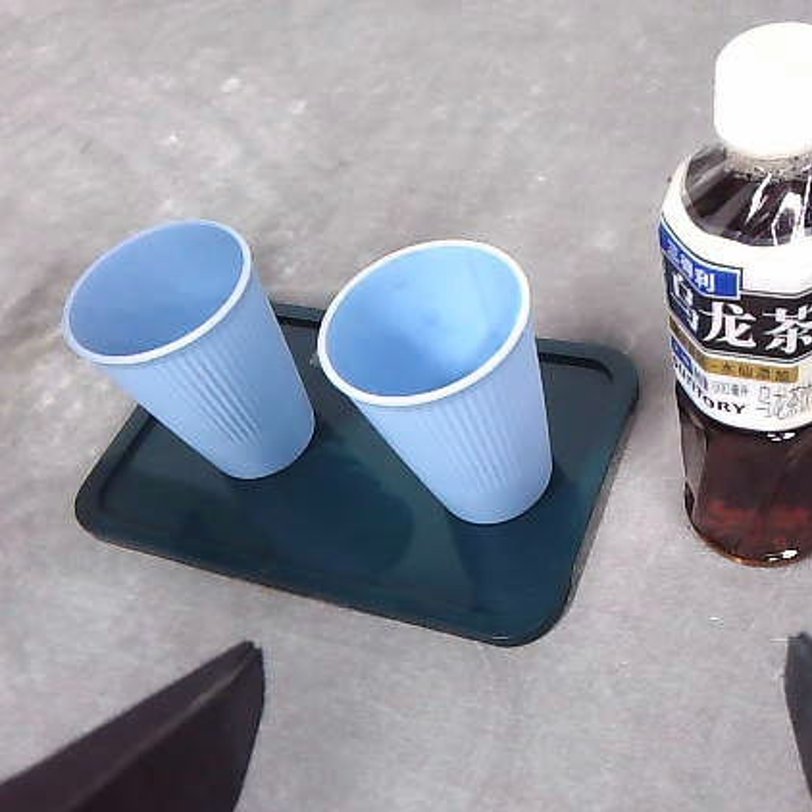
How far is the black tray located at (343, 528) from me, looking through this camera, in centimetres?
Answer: 41.1
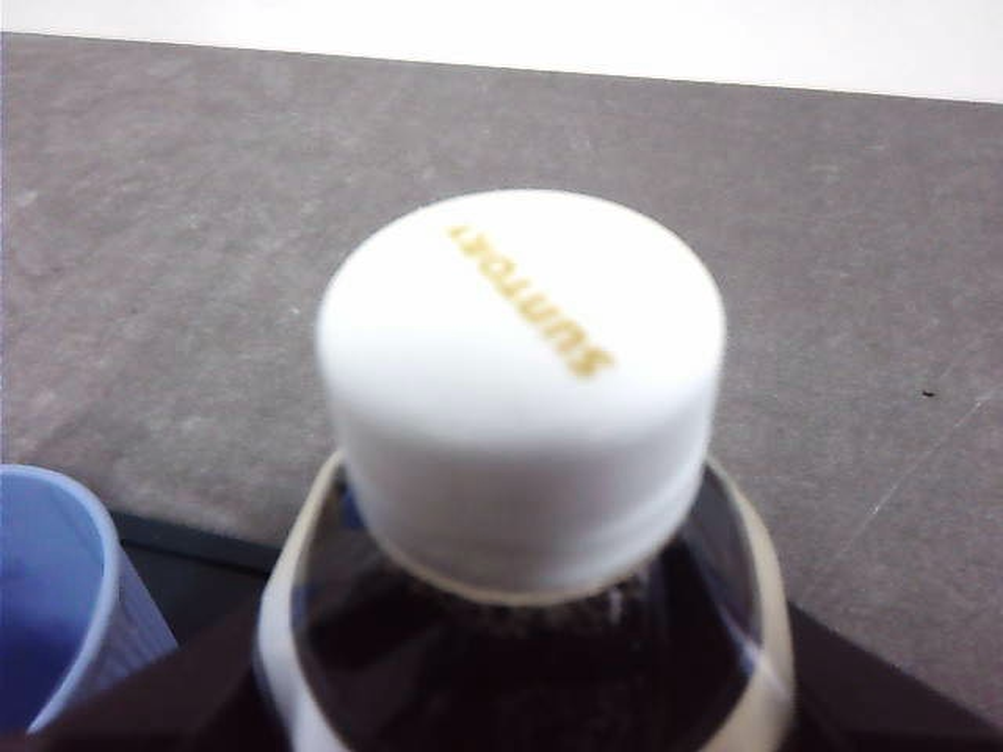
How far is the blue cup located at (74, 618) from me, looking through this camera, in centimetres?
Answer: 19.7
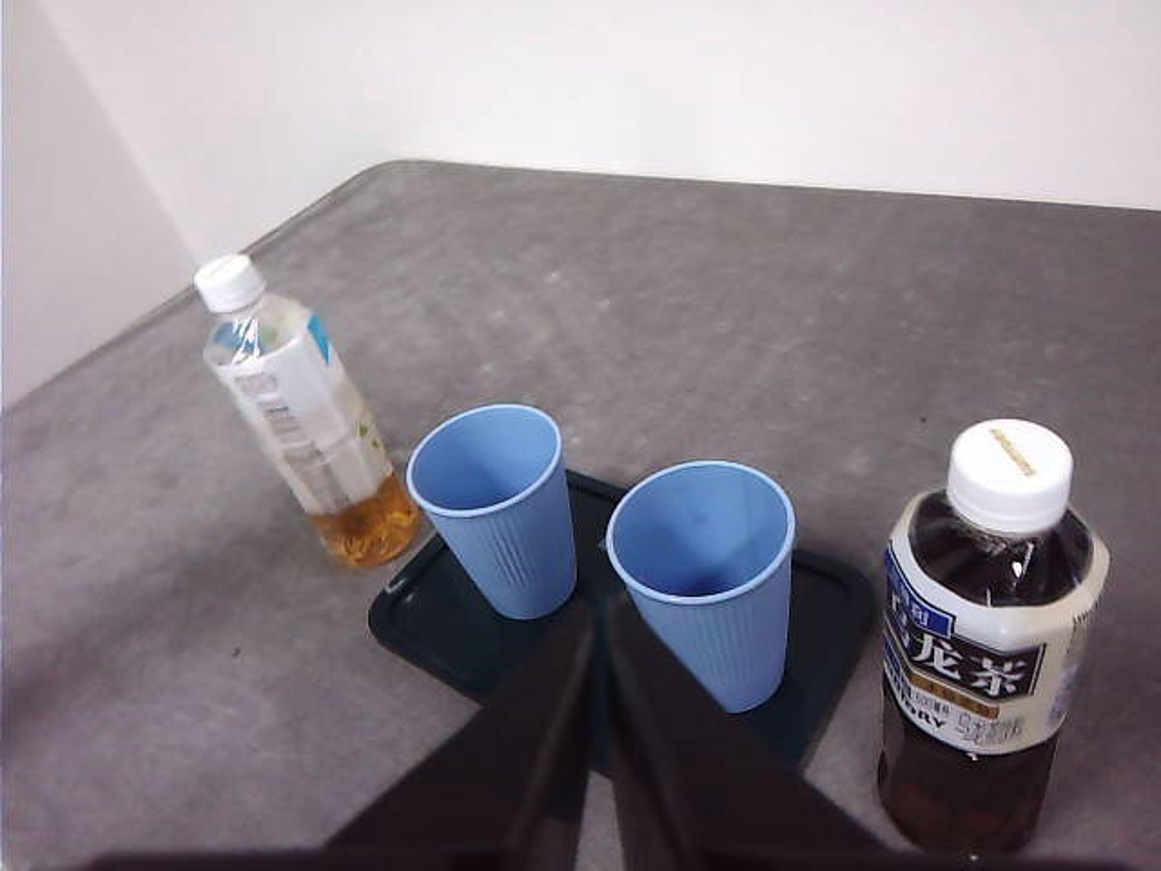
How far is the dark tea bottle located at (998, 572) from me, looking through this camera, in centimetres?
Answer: 25.0
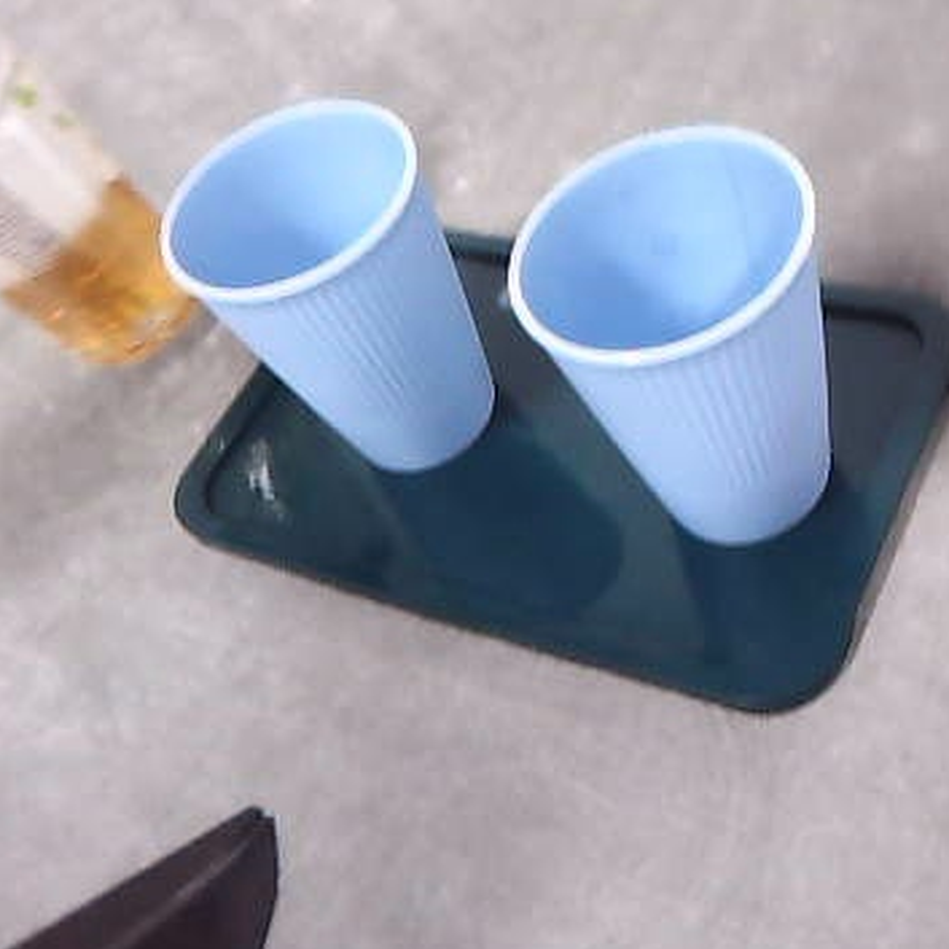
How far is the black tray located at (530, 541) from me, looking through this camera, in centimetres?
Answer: 41.1
